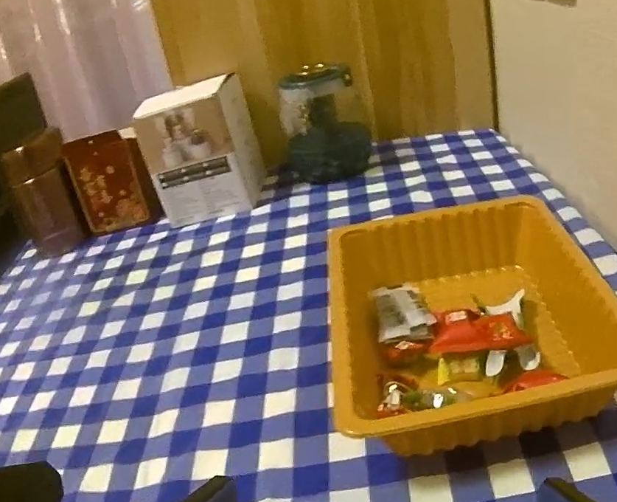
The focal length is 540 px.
point 273,129 or the tray seen at 566,415 nearer to camera the tray seen at 566,415
Tell me if point 324,22 is farther away than point 502,223. (yes/no) yes
Estimate the camera's range to point 343,403. approximately 34.1 cm
Who is nearer to the camera, point 194,440 or point 194,6? point 194,440
Please report the distance between the lens and point 470,246. approximately 53.8 cm
If I drew a straight line from the tray seen at 566,415 to point 273,129, how long would it be? approximately 68.7 cm
